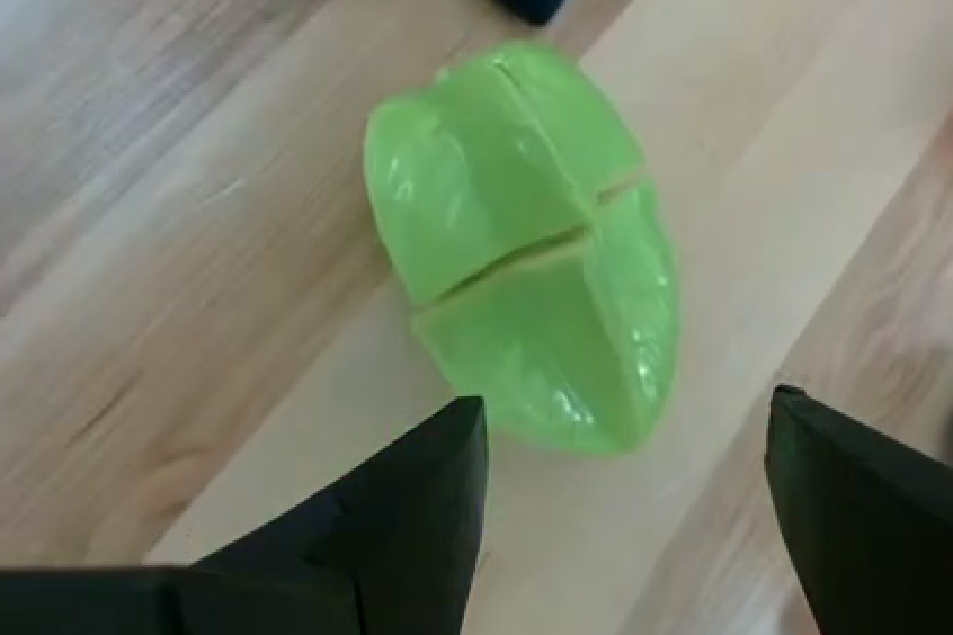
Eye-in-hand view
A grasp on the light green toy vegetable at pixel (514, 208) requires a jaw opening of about 4.6 cm.
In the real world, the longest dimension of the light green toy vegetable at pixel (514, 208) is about 7.1 cm.
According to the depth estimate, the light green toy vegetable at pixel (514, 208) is 11.7 cm from the camera.
